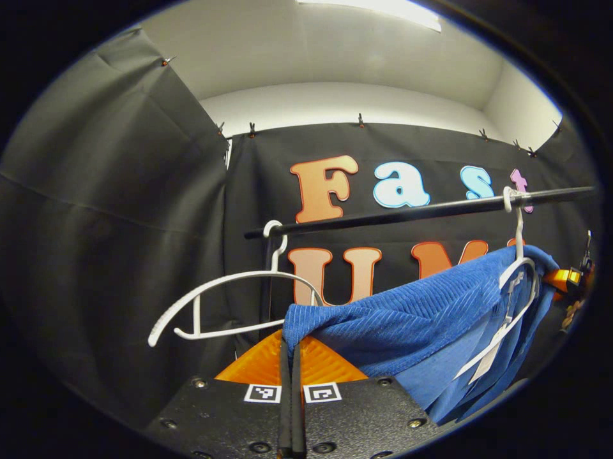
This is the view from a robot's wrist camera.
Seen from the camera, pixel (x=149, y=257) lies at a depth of 16.9 inches.
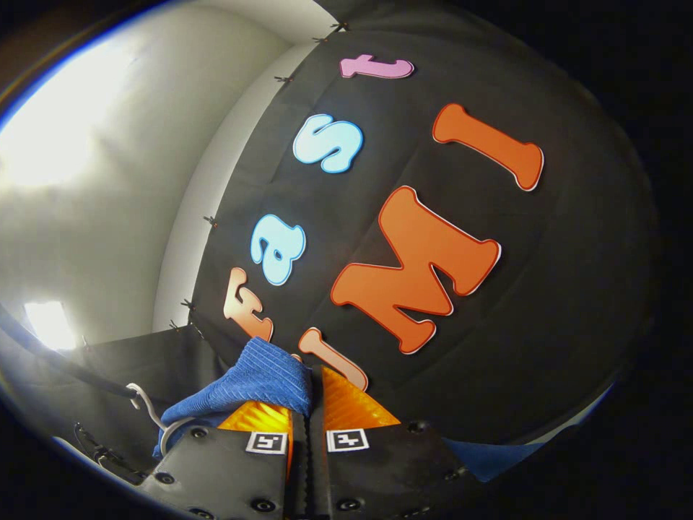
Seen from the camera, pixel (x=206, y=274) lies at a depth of 38.8 inches.
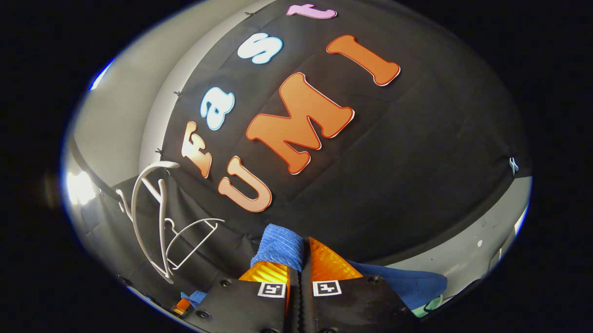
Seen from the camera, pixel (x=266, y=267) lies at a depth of 3.3 inches.
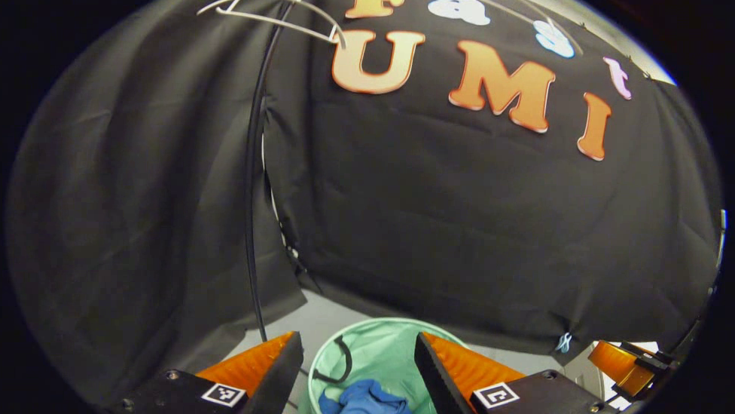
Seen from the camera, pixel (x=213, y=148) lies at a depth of 26.3 inches.
